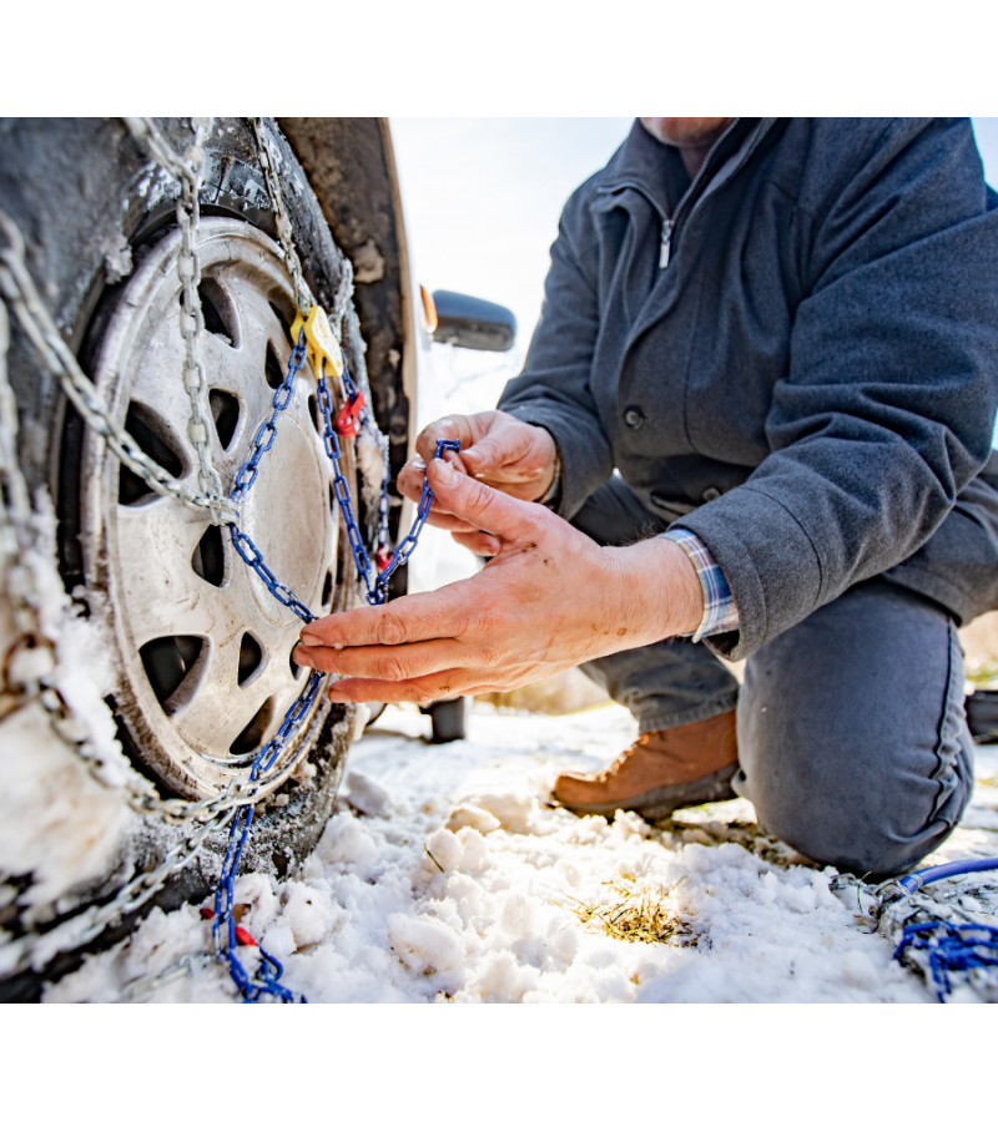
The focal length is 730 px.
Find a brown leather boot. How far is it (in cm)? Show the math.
Location: (660, 772)
Endpoints: (559, 802), (737, 747)
Apparent span = sqrt((737 - 559)**2 + (802 - 747)**2) = 186 px
Physical span ~ 21.2 cm
Distance from the camera = focal length * physical span / apparent span = 730 * 21.2 / 186 = 83.2 cm
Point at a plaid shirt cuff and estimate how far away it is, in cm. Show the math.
Location: (710, 586)
Endpoints: (686, 530), (725, 630)
Apparent span = sqrt((725 - 686)**2 + (630 - 530)**2) = 107 px
Physical span ~ 8.4 cm
Distance from the camera = focal length * physical span / apparent span = 730 * 8.4 / 107 = 57.3 cm
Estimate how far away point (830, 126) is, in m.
0.72
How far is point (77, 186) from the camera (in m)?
0.36
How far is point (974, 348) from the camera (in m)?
0.60
